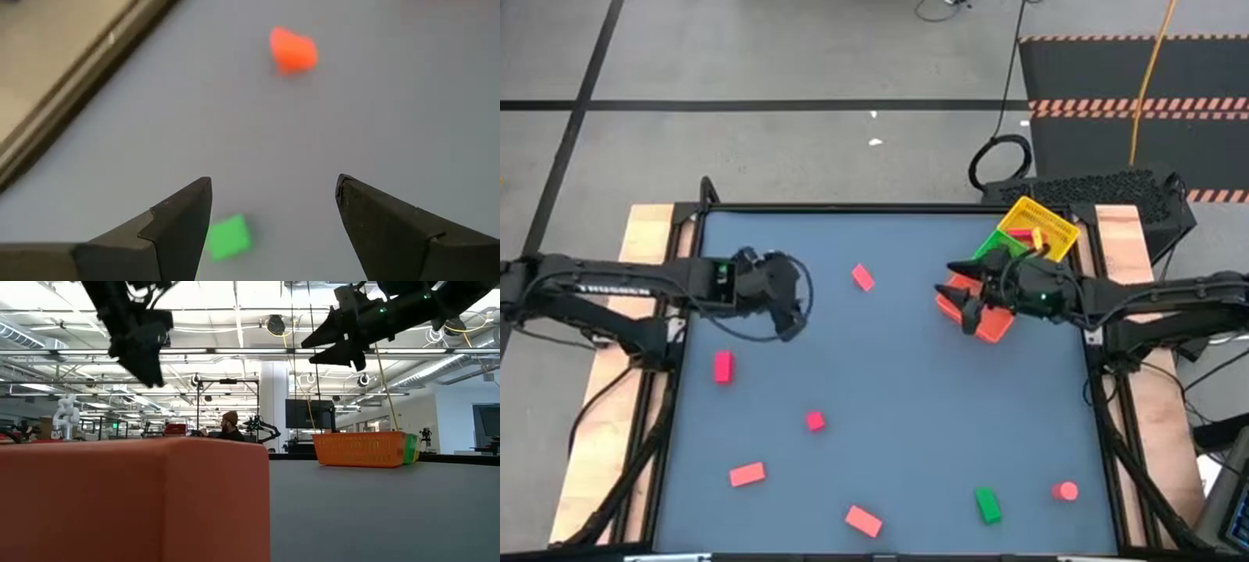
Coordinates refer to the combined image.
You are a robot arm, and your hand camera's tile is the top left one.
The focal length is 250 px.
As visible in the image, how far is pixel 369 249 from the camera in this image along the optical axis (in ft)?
0.26

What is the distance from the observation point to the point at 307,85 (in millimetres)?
265

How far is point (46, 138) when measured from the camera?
29.2 cm

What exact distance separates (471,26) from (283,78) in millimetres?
194

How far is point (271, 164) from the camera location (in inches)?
9.87

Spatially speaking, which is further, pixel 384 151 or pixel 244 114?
pixel 244 114

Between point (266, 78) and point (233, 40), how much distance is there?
64 mm

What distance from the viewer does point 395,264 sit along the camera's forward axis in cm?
6.8

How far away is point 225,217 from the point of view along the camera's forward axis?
0.24 metres

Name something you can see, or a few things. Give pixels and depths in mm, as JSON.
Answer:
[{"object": "green block", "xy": [229, 235], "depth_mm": 224}, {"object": "red block", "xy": [294, 51], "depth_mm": 252}]

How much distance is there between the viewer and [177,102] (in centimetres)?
28.5

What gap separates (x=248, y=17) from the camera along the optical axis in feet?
0.97

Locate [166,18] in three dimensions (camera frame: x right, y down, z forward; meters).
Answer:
(-0.109, -0.157, 0.316)

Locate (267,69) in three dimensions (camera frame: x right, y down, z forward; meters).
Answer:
(0.017, -0.081, 0.277)

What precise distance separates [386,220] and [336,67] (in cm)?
22.4

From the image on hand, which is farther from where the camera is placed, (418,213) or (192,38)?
(192,38)

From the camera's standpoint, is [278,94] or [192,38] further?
[192,38]

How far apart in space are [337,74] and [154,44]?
0.22 m
